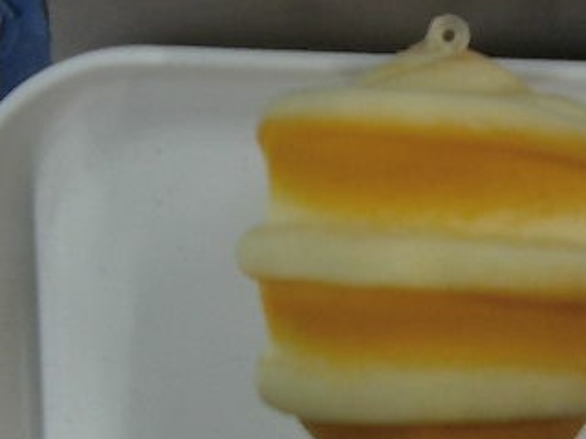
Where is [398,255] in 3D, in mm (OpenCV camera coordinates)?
(13, 5, 108)

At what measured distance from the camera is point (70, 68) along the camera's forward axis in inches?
5.91

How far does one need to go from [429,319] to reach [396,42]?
6.9cm

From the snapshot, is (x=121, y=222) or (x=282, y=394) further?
(x=121, y=222)

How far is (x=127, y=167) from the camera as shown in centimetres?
16.5

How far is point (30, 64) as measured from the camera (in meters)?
0.163

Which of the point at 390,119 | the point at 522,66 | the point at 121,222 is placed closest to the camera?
the point at 390,119

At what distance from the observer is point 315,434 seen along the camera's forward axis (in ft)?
0.381

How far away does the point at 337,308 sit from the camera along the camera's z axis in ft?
0.362

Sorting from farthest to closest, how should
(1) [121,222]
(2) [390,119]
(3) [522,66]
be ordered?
(1) [121,222]
(3) [522,66]
(2) [390,119]

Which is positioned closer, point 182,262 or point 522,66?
point 522,66

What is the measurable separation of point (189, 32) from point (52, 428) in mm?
84

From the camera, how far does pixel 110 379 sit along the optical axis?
17.4 centimetres

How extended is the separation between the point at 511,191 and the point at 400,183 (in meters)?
0.015

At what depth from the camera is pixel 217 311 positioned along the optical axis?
0.558 feet

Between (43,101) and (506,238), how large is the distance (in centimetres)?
8.8

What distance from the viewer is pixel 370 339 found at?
0.359ft

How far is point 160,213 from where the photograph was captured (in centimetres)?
16.6

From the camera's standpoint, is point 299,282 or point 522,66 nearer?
point 299,282

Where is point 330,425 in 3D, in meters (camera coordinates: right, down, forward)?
(0.005, 0.027, 0.112)

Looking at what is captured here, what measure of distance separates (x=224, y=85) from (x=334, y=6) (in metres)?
0.025

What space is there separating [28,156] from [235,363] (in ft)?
0.184

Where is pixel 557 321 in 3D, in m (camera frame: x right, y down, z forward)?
(0.035, 0.013, 0.110)
